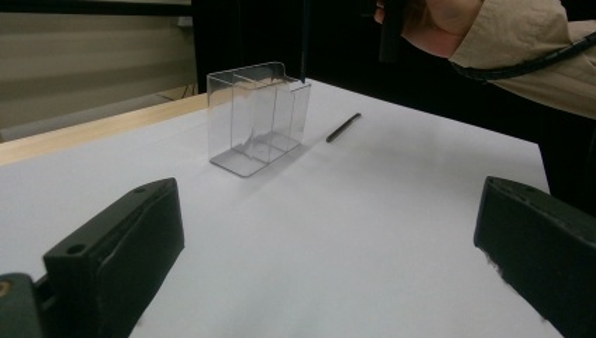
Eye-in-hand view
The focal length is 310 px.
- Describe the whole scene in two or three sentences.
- A clear, divided container stands on a white surface with a light wooden edge, and a thin dark stick-like object lies beside it. At the top right, a hand and a tan sleeve reach in, with a black cable running along the arm. Two dark gripper fingers frame the view on the left and right.
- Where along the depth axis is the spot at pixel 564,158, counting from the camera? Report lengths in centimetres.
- about 77.5 centimeters
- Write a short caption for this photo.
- Gripper facing a clear divided holder
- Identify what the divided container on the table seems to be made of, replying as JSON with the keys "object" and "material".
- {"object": "divided container", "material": "clear plastic"}
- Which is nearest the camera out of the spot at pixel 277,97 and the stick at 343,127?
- the spot at pixel 277,97
